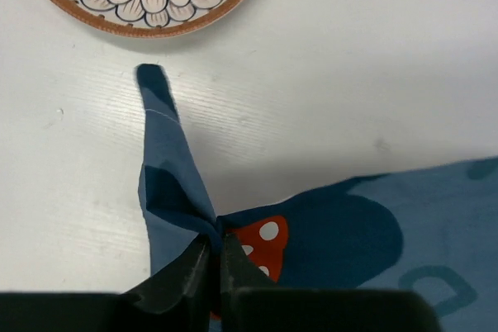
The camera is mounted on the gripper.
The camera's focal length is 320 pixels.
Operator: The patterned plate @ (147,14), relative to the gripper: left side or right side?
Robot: left
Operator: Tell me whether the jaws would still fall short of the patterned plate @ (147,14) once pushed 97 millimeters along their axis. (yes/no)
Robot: yes
